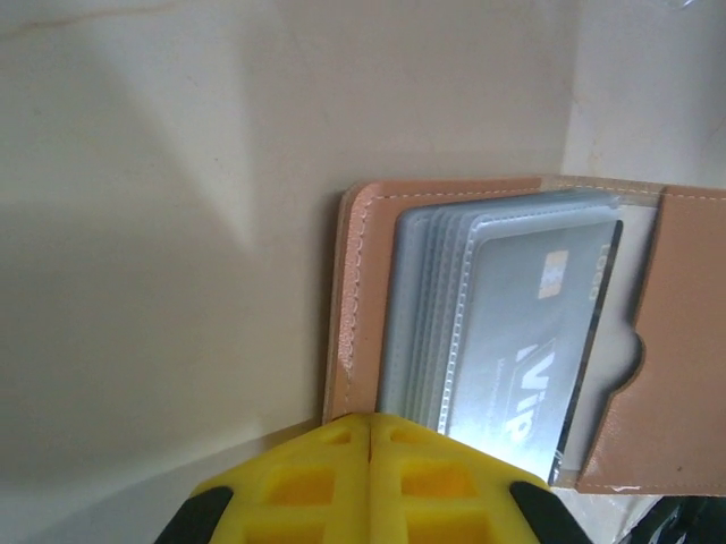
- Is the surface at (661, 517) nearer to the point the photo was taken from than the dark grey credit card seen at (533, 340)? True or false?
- false
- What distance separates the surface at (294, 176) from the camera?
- 7.3 cm
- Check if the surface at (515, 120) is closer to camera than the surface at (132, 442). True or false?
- false
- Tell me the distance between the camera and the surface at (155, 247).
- 6.3 cm
